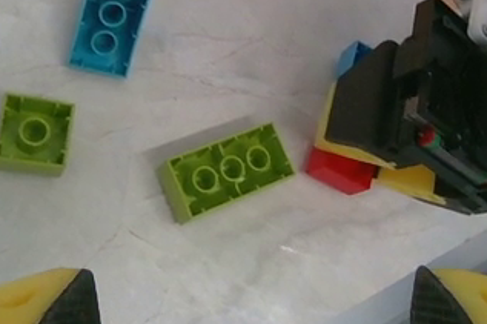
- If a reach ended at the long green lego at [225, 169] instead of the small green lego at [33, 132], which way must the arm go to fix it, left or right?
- Left
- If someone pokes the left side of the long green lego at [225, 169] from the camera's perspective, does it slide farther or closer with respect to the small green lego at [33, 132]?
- Farther
